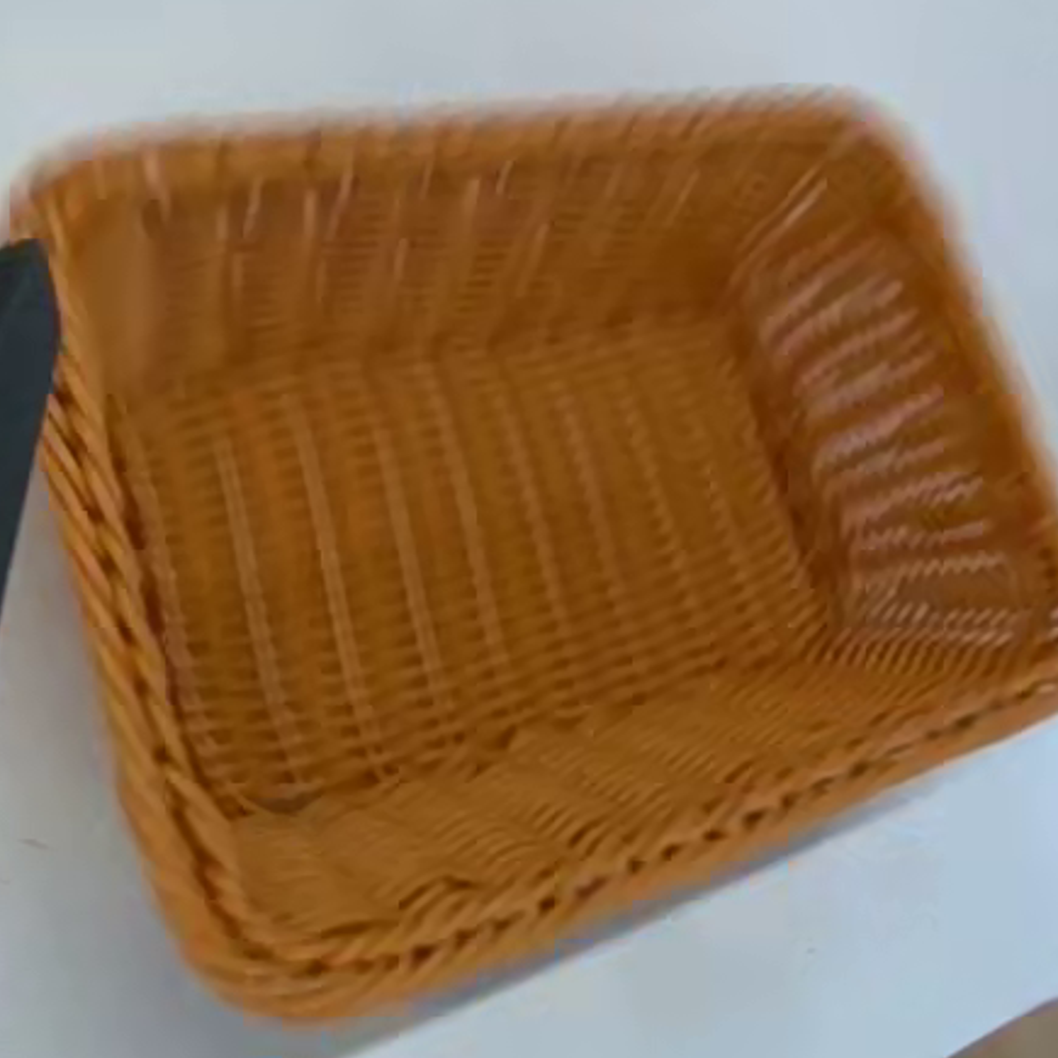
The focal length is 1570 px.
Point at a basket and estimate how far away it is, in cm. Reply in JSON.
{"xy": [558, 509], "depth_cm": 47.2}
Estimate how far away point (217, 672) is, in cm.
40.4
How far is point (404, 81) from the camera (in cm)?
51.7
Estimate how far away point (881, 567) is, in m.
0.490
